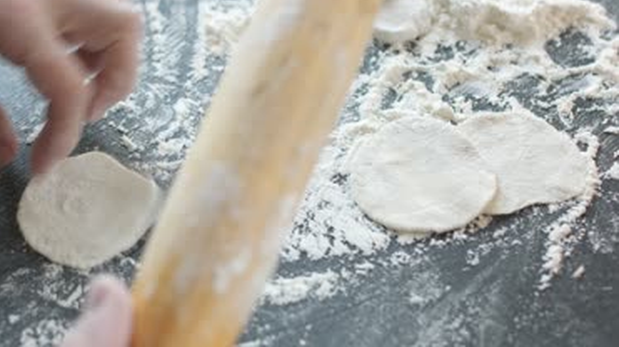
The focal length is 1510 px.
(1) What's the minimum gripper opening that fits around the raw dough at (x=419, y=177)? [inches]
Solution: about 3.3 in
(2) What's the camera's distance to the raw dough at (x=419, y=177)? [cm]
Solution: about 83.7 cm
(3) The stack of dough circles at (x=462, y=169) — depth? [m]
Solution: about 0.840 m
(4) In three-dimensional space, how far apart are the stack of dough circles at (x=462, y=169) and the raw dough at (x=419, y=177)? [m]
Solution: about 0.025 m
